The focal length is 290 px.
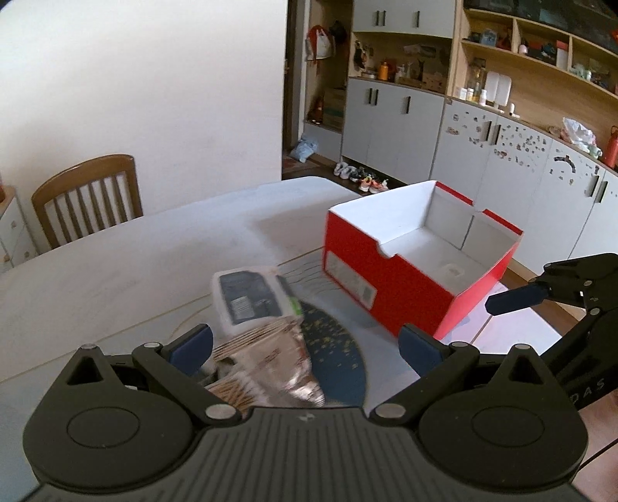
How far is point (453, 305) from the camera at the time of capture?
26.9cm

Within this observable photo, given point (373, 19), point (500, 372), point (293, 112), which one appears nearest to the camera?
point (500, 372)

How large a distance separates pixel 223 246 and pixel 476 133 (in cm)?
187.0

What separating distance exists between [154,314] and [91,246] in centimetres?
26.0

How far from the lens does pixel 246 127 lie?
4.000ft

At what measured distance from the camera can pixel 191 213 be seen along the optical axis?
0.56m

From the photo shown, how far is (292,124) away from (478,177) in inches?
81.75

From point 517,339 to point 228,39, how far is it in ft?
4.44

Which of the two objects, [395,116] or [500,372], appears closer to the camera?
[500,372]

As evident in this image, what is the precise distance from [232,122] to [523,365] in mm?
1328

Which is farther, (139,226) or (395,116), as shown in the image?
(395,116)

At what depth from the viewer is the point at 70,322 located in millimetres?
313

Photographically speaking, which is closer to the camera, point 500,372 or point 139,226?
point 500,372

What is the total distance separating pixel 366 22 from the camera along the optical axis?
1809mm

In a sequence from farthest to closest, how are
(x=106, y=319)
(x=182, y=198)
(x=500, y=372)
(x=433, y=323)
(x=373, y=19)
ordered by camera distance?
(x=373, y=19), (x=182, y=198), (x=106, y=319), (x=433, y=323), (x=500, y=372)

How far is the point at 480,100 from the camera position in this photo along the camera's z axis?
157.6 centimetres

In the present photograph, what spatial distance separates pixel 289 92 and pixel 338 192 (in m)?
2.69

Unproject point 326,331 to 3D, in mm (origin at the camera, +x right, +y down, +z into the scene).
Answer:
(26, 94, 355)

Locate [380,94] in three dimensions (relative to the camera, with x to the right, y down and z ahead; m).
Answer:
(0.621, -1.345, 2.069)

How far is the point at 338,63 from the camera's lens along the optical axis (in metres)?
2.40

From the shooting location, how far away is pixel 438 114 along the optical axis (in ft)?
5.73

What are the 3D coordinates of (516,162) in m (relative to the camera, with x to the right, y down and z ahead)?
(1.342, -0.598, 1.400)

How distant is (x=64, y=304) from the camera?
1.108 ft
